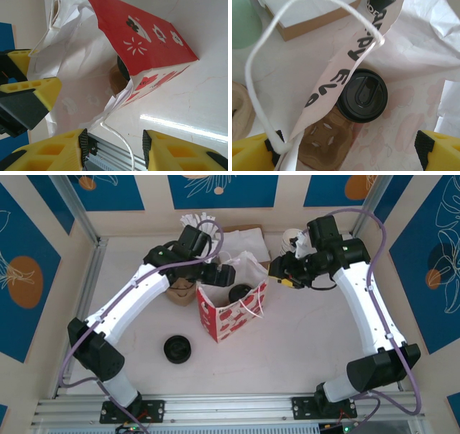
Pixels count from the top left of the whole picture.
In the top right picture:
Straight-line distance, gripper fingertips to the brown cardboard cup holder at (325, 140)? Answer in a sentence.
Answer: Measured from the fingertips, the brown cardboard cup holder at (325, 140) is 9.4 in away.
